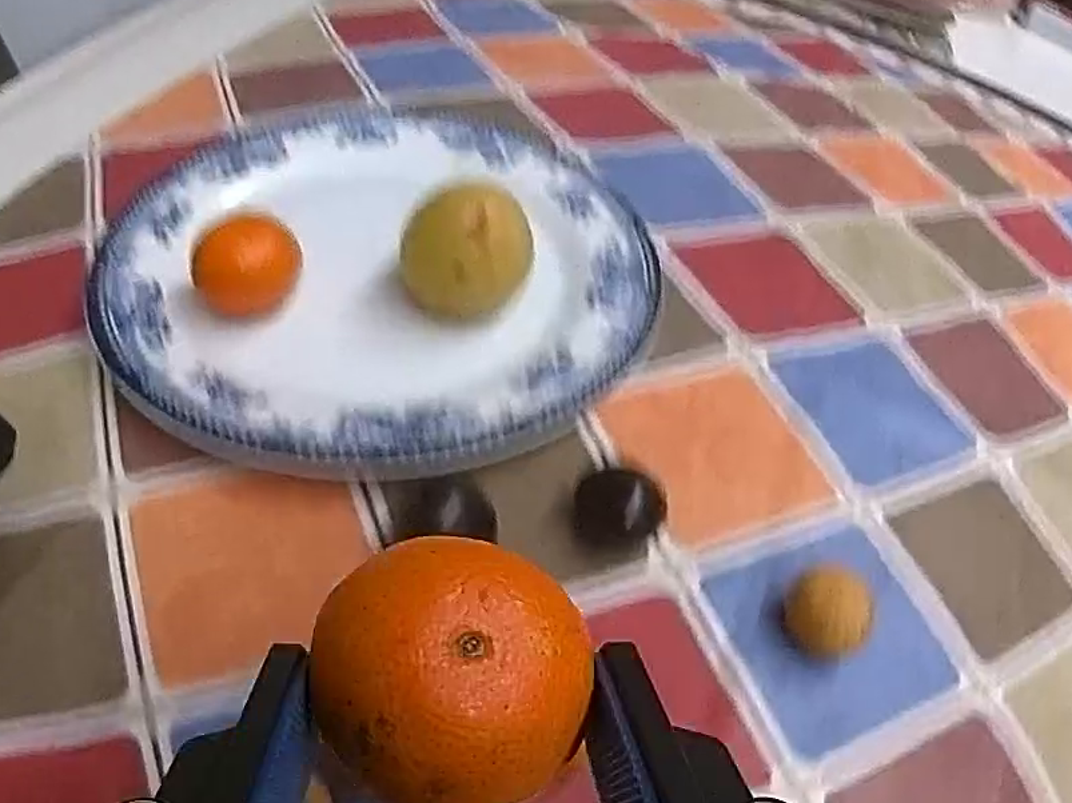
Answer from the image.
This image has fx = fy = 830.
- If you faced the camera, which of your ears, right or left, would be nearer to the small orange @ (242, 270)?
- Right.
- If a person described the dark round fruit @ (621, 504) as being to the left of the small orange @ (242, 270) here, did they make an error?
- Yes.
